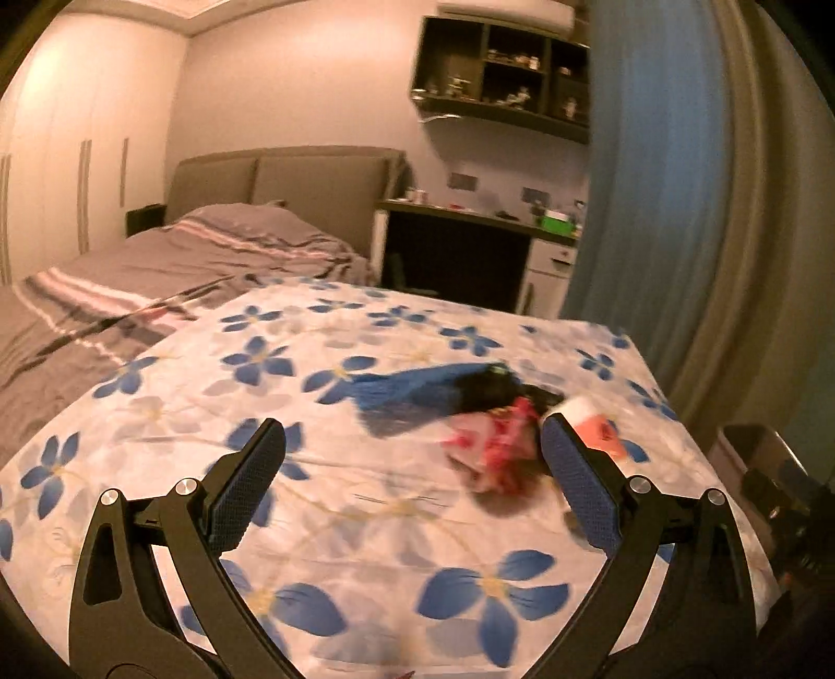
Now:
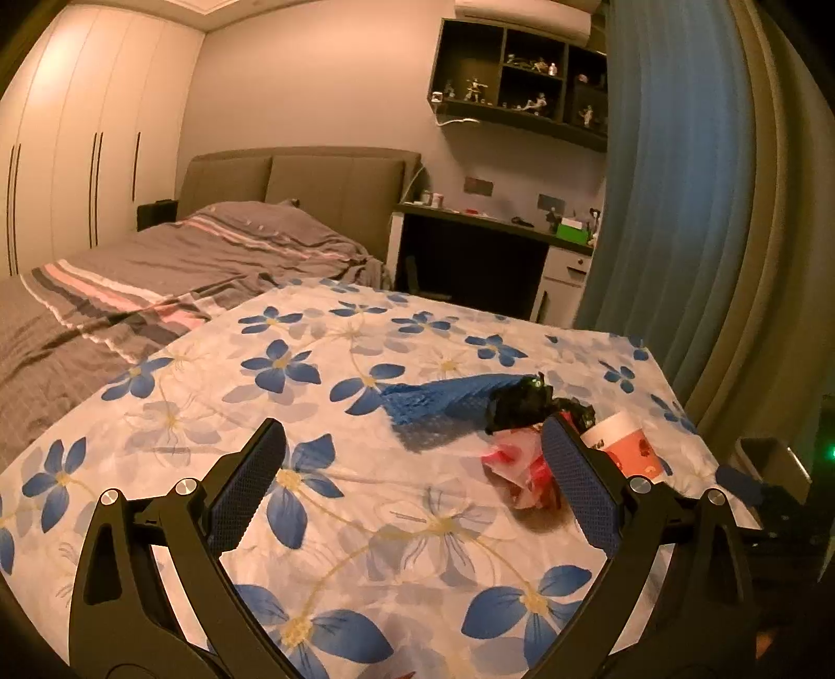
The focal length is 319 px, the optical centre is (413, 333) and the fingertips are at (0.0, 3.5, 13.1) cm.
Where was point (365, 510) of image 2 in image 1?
[328, 492]
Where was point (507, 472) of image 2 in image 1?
[465, 456]
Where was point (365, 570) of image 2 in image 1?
[325, 547]
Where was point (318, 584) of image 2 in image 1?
[280, 559]
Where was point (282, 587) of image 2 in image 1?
[248, 561]
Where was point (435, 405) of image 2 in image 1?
[401, 393]
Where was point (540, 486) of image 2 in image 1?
[496, 469]
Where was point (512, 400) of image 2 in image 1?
[478, 388]
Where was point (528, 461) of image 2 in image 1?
[483, 444]
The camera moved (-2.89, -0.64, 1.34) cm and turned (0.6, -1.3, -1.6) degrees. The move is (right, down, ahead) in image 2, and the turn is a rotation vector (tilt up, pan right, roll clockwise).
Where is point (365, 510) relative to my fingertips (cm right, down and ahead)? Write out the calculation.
Match in image 1: (328, 492)
Lens distortion: too large to triangulate
Depth ≈ 20.6 cm
Right of the camera ≈ -3.6 cm
Down from the camera ≈ 13.0 cm
Offset = (right, down, depth) − fingertips = (-3.6, 13.0, 20.6) − (0.0, 3.5, 13.1) = (-3.6, 9.5, 7.5) cm
Between the fingers? no
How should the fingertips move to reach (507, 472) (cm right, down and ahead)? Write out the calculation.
Match in image 1: (465, 456)
Lens distortion: too large to triangulate
Depth ≈ 21.5 cm
Right of the camera ≈ 7.0 cm
Down from the camera ≈ 10.4 cm
Offset = (right, down, depth) − fingertips = (7.0, 10.4, 21.5) − (0.0, 3.5, 13.1) = (7.0, 6.9, 8.4) cm
Between the fingers? no
